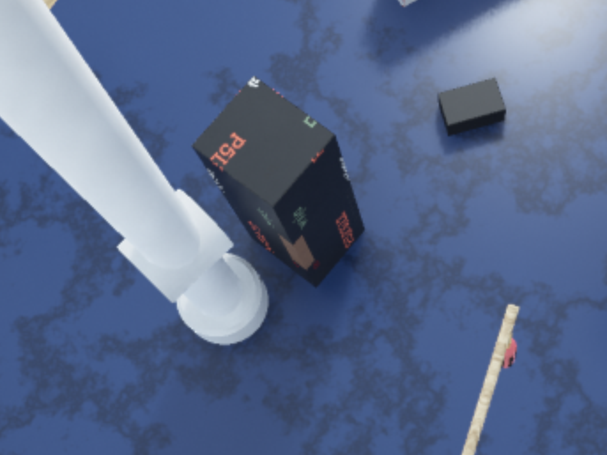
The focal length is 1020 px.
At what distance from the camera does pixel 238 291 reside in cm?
81.2

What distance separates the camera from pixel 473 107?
86.2 cm

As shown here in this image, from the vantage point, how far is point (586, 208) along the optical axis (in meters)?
0.840

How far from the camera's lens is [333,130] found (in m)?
0.900

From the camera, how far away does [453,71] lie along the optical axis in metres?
0.901

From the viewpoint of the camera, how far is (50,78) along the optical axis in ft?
1.301

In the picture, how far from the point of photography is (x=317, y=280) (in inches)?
33.24
